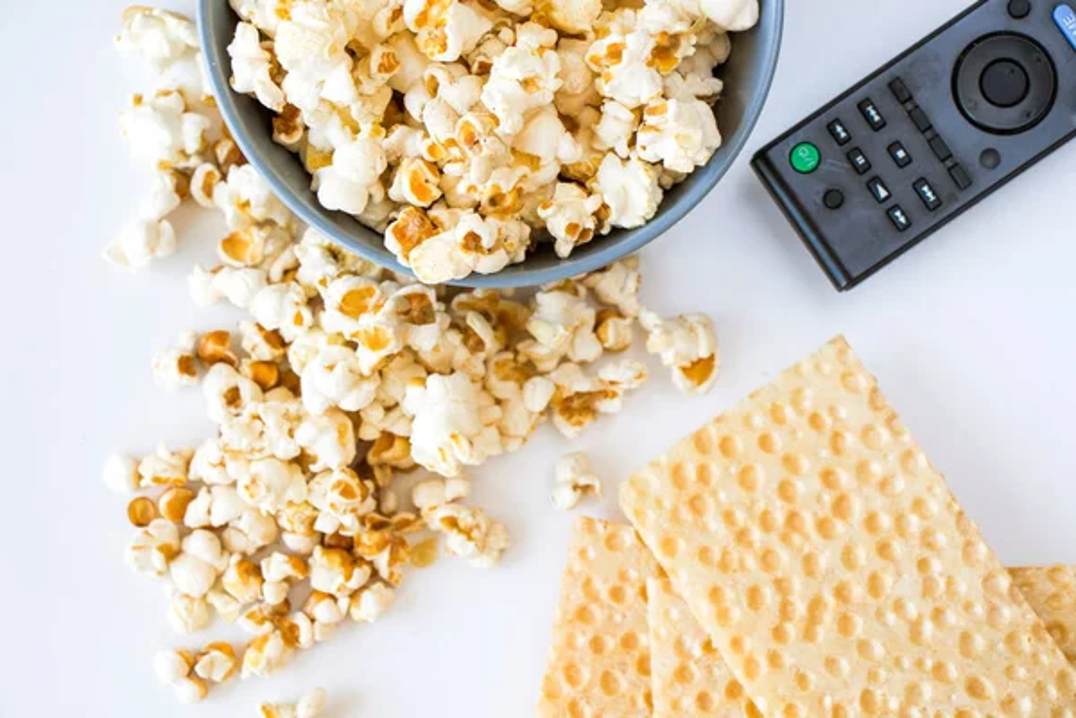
[request] Whats the length of the scattered popcorn at pixel (685, 349)
Report lengths in cm. Digits only.
[reply] 2.8
[request] What width must the gripper clear to close on the circular navigation pad? Report lengths in cm. Digits only.
[reply] 2.8
[request] How long is the popcorn piece at pixel (522, 78)? Report lengths in cm. Digits only.
[reply] 2.8
[request] I'm wondering whether the scattered popcorn at pixel (685, 349) is less wide than 4 cm. Reply YES or NO.
[reply] YES
[request] distance camera the scattered popcorn at pixel (685, 349)
Report lengths in cm. Digits only.
[reply] 54.3
